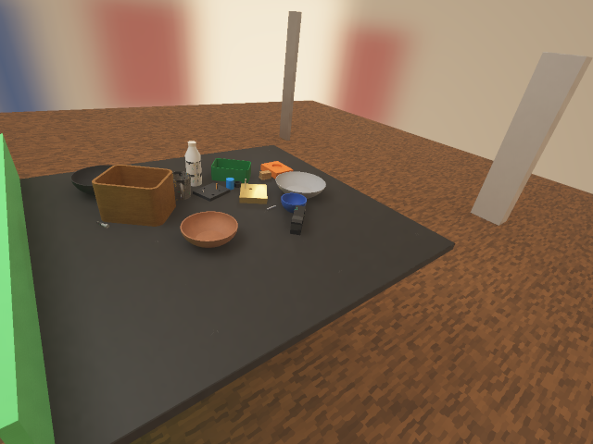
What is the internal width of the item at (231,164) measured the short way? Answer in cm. About 10.5 centimeters
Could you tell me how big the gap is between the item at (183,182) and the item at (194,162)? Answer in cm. About 5.3 centimeters
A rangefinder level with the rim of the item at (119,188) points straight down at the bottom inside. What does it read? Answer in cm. About 12.5 centimeters
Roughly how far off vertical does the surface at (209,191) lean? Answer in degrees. About 89°
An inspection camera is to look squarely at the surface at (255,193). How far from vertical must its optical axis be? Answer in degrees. About 2°
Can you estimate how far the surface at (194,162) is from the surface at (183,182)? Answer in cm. About 12.9 centimeters
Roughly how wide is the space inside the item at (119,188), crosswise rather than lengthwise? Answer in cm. About 14.6 centimeters
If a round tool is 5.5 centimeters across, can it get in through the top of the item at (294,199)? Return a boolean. True
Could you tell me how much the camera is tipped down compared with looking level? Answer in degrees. About 31°
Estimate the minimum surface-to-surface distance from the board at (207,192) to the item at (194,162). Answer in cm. About 3.8 centimeters
